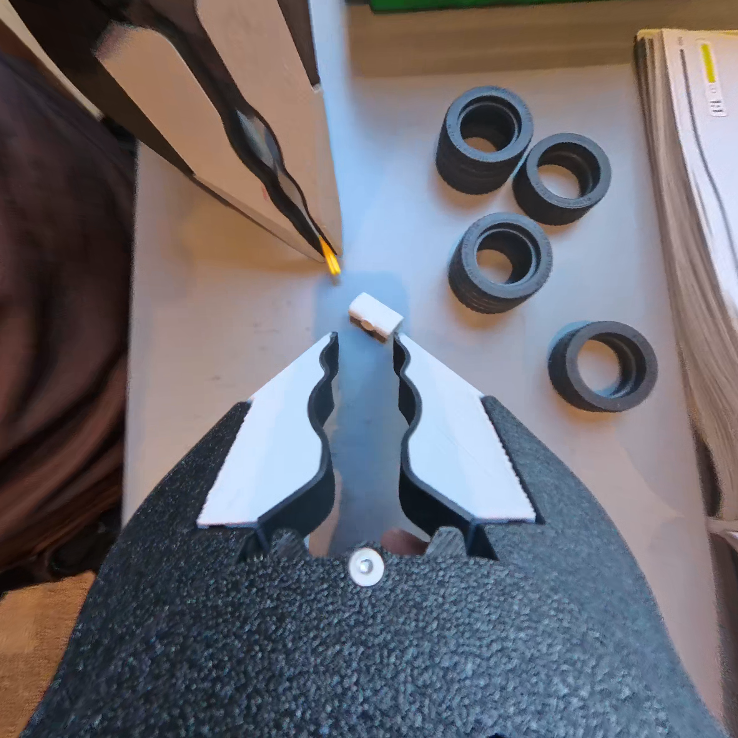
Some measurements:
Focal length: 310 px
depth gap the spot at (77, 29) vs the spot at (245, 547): 4.1 cm
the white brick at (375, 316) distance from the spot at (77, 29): 13.8 cm
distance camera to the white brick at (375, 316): 15.3 cm
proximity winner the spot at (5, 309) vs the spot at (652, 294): the spot at (5, 309)
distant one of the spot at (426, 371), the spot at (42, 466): the spot at (42, 466)
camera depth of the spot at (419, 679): 4.0 cm
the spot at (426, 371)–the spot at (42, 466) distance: 20.7 cm
